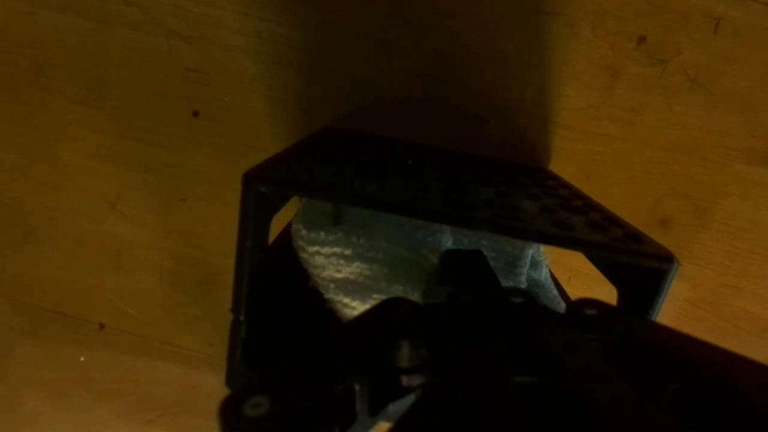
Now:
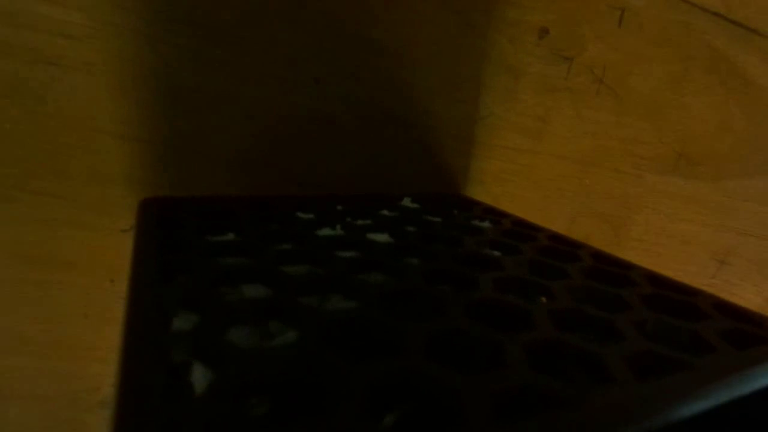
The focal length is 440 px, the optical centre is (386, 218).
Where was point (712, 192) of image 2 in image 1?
out of view
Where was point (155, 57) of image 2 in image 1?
[343, 59]
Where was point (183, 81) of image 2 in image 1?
[359, 76]
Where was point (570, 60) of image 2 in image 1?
[664, 62]
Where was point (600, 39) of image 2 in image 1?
[694, 45]
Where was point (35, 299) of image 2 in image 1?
hidden
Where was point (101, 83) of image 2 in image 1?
[307, 76]
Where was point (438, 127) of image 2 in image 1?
[543, 115]
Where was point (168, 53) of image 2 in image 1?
[351, 57]
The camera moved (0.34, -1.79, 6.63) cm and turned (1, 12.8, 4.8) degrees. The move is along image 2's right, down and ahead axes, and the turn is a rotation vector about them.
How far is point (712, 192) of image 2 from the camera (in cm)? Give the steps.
Match in image 1: out of view, so can't triangulate
Depth by eye ≈ 23.4 cm
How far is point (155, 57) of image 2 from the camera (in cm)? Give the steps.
Match in image 1: (343, 59)
Lens distortion: small
Without the rotation = (343, 59) rotated by (-1, -12.8, -4.8) degrees = (227, 68)
Disparity in x = 227 - 155 = 72 px
Pixels from centre = 227 - 386 = -159 px
Depth = (focal length × move right - pixels from centre × move ahead) / disparity = (440 × 0.34 - (-159) × 6.63) / 72 = (149.6 - (-1054.17)) / 72 = 1203.77 / 72 = 16.7 cm
